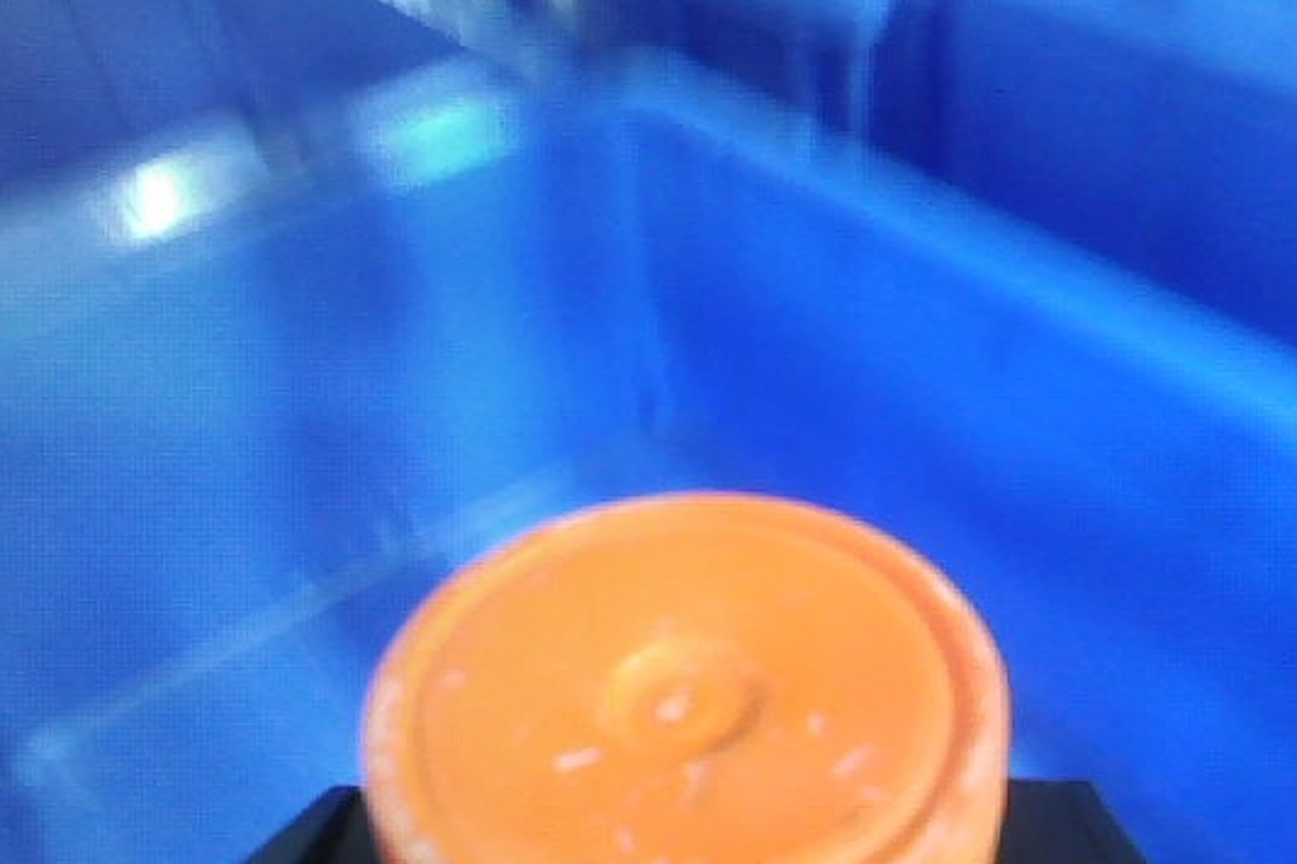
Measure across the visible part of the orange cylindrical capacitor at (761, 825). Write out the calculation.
True span ≈ 4.2 cm
Edge pixels: (373, 825), (1001, 825)
Span in pixels = 1001 − 373 = 628 px
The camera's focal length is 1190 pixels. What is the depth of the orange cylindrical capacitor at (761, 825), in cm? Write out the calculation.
Depth = focal length × true span ÷ span in pixels = 1190 × 4.2 ÷ 628 = 8.0 cm
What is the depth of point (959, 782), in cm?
7.9
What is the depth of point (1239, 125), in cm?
39.3
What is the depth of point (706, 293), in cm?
44.0
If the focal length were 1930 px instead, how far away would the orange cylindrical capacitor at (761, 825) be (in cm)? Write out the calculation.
Depth = focal length × true span ÷ span in pixels = 1930 × 4.2 ÷ 628 = 12.9 cm
